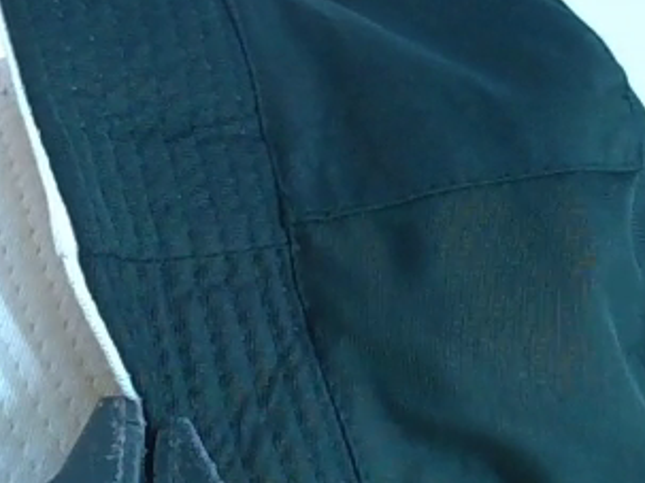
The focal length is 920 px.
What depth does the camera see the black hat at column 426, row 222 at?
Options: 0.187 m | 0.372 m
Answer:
0.187 m
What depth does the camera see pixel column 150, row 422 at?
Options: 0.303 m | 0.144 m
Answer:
0.144 m
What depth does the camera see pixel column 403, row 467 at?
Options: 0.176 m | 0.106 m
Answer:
0.176 m
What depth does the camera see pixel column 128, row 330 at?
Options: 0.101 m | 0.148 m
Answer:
0.148 m
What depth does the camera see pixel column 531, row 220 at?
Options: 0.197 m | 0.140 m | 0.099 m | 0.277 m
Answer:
0.197 m
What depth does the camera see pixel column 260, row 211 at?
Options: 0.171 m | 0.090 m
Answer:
0.171 m
